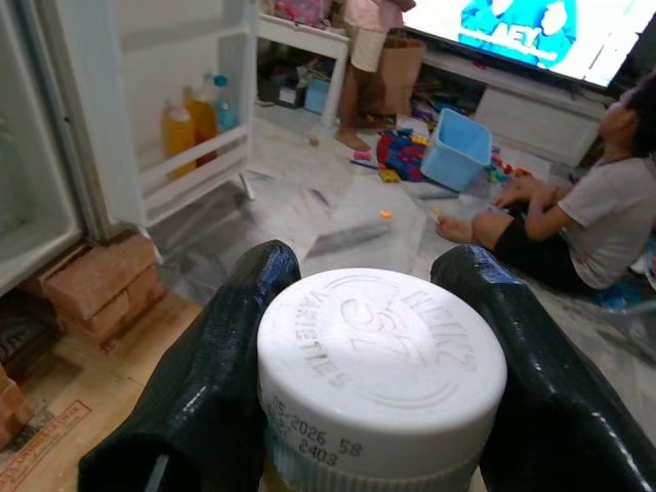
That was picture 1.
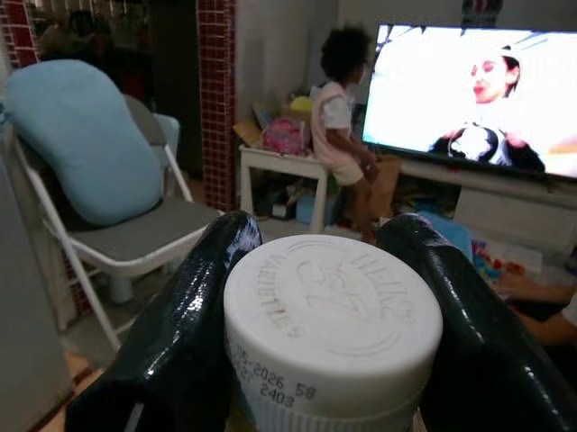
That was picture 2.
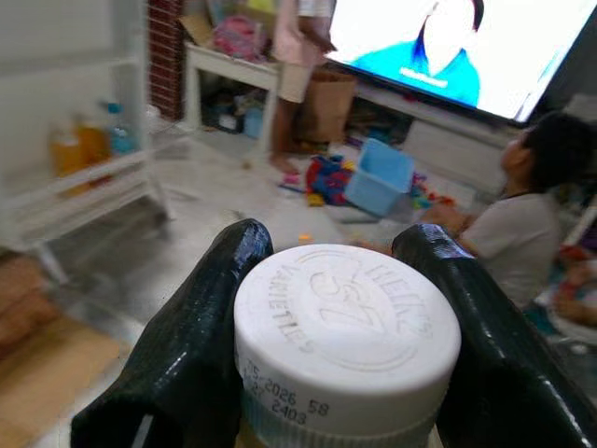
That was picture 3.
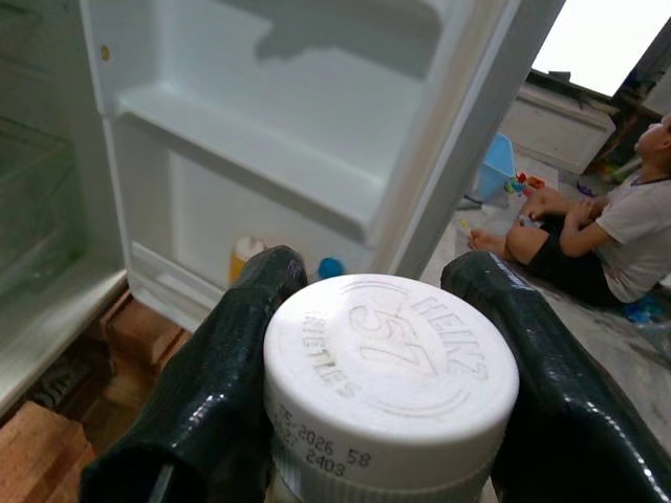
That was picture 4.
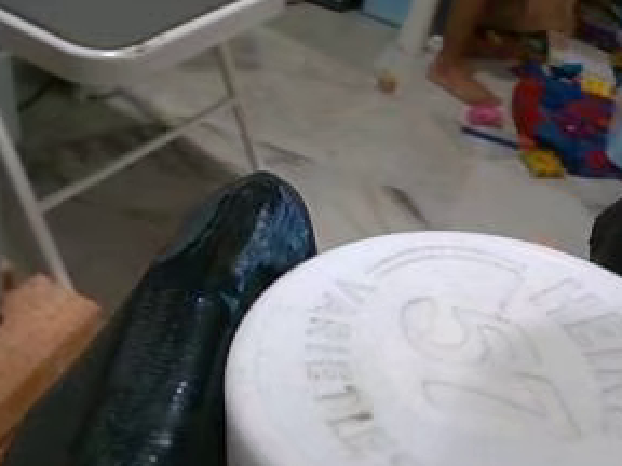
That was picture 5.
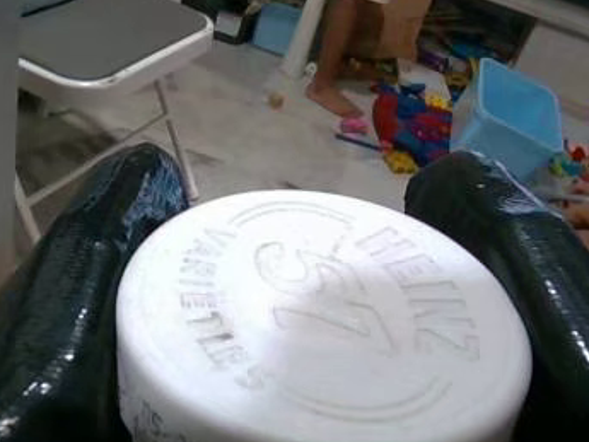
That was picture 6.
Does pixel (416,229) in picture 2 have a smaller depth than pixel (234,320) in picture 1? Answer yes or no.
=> No
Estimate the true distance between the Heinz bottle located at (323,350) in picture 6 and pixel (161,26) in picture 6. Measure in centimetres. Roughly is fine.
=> 111cm
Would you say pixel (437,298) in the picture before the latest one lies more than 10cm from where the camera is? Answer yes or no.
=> No
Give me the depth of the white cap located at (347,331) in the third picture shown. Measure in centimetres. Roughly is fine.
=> 6cm
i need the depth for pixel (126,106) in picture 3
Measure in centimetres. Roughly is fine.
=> 87cm
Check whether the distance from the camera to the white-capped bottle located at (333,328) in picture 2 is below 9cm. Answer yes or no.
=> Yes
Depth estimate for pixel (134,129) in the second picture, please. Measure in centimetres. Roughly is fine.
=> 107cm
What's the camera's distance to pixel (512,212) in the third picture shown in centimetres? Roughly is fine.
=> 104cm
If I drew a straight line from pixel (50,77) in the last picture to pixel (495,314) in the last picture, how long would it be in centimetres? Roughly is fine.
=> 92cm
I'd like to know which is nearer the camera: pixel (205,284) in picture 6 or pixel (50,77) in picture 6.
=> Pixel (205,284) in picture 6
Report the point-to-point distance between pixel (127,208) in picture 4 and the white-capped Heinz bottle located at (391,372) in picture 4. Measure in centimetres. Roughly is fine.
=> 58cm
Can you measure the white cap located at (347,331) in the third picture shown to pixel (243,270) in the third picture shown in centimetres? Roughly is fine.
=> 2cm
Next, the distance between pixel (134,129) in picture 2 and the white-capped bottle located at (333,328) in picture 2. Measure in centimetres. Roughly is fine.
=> 114cm
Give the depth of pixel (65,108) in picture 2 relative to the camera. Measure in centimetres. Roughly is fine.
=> 94cm
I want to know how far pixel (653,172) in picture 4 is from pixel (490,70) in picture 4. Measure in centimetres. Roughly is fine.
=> 119cm
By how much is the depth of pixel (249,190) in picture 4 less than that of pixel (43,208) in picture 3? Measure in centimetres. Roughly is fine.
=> 27cm
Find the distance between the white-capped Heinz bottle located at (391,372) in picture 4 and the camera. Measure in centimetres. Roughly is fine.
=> 6cm
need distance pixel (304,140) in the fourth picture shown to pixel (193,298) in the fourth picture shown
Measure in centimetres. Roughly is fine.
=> 34cm
